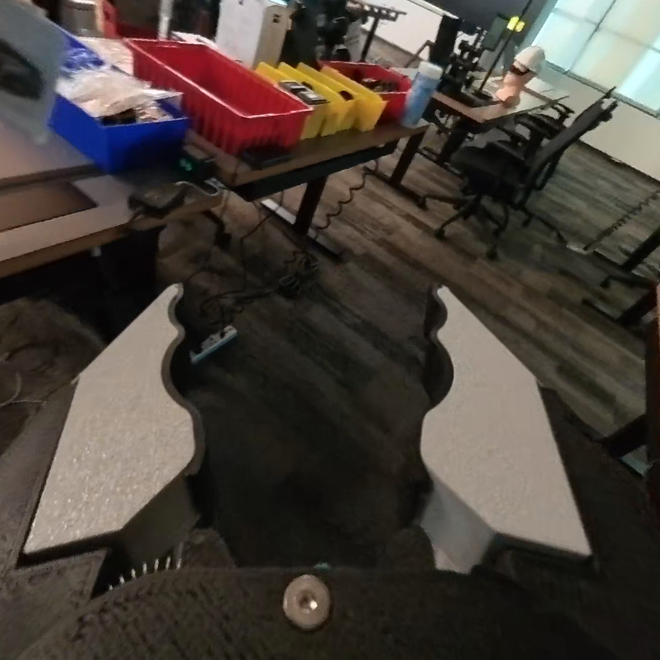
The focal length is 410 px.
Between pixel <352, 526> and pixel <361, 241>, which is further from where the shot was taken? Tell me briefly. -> Pixel <361, 241> lies farther out.
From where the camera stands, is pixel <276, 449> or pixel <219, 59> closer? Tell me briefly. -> Should be pixel <219, 59>.
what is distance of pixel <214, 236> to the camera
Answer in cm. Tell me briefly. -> It's about 198 cm away.
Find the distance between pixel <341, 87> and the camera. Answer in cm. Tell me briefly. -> Estimated at 132 cm.
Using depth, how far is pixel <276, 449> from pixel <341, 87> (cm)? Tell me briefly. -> Estimated: 121 cm.
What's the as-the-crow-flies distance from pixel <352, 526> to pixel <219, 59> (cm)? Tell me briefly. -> Roughly 143 cm.
